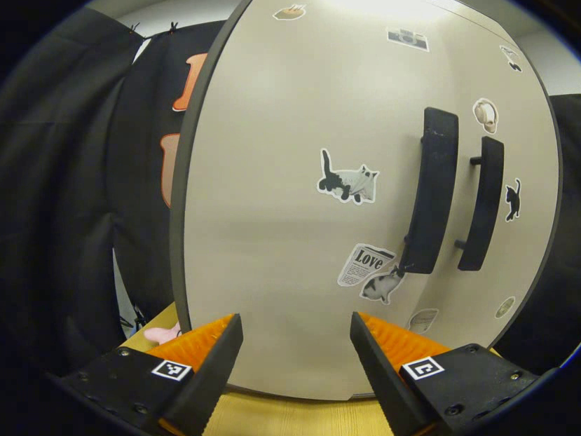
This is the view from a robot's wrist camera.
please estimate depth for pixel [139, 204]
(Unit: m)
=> 0.723 m
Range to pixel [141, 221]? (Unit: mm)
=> 739 mm
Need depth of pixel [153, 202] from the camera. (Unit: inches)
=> 28.4 in
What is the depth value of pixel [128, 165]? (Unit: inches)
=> 26.6 in
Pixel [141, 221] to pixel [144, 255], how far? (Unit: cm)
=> 16.3 cm
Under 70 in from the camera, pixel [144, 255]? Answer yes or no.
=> Yes
